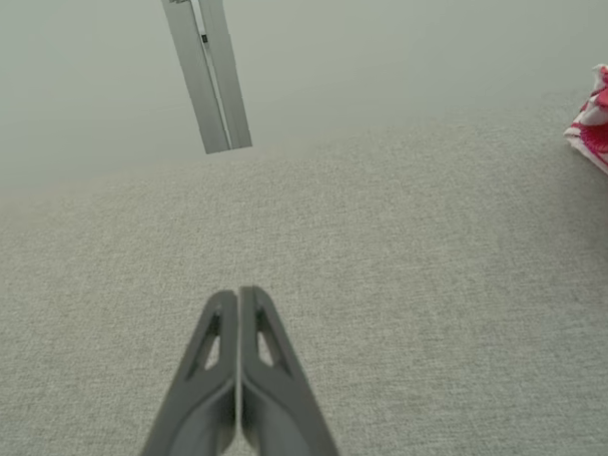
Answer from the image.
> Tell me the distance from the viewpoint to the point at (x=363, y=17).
It's 26.9 inches away.
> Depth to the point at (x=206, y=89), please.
It's 28.6 inches away.
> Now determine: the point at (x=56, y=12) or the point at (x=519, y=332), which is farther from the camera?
My answer is the point at (x=56, y=12).
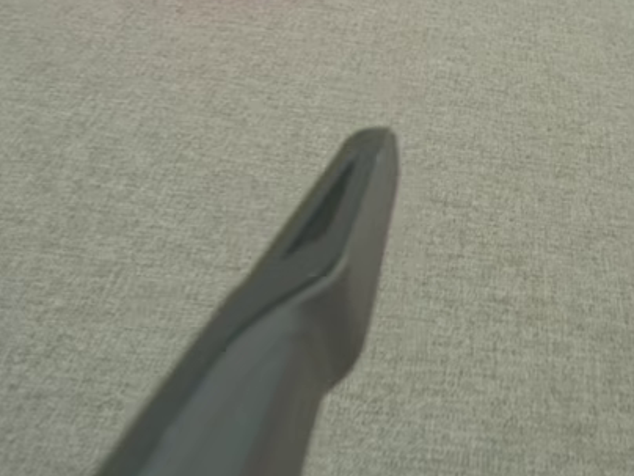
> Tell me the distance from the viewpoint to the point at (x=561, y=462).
It's 7.7 inches away.
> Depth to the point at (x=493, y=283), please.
It's 9.0 inches away.
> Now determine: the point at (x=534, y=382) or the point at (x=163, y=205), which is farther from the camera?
My answer is the point at (x=163, y=205).
